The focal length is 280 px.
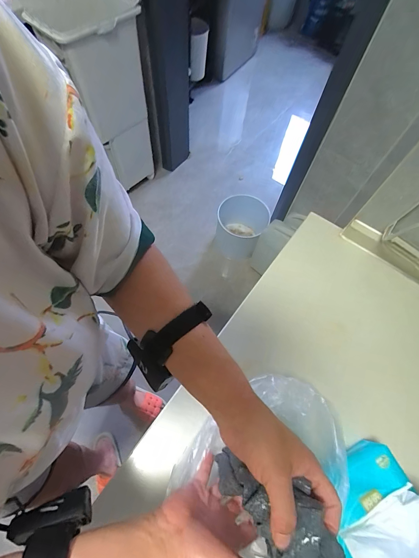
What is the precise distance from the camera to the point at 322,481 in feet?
0.837

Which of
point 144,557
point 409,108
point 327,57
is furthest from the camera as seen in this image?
point 327,57

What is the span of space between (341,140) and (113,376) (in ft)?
3.441

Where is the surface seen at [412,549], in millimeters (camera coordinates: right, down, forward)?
(223, 297, 306)

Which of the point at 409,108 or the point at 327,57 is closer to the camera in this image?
the point at 409,108

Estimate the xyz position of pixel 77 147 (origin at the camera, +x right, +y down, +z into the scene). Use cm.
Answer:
(-8.5, -8.5, 17.9)

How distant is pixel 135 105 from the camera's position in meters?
1.404

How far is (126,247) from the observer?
0.927 ft

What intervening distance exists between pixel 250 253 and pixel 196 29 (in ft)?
4.453

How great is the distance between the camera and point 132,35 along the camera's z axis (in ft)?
3.760

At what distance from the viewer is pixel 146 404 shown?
44.94 inches

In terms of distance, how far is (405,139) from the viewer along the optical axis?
0.840 metres

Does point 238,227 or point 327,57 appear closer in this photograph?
point 238,227

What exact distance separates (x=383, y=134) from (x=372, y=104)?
0.336ft

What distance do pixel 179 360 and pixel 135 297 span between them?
86mm

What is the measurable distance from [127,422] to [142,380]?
0.173 meters

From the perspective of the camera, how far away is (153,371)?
0.335m

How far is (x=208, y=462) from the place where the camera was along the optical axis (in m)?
0.376

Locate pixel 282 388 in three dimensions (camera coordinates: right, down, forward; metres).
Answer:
(0.109, 0.163, 0.414)

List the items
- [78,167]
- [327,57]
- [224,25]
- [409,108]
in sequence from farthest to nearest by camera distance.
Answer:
[327,57]
[224,25]
[409,108]
[78,167]

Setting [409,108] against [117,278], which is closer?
[117,278]

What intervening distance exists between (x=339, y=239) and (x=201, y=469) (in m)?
0.519

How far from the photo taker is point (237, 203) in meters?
1.443
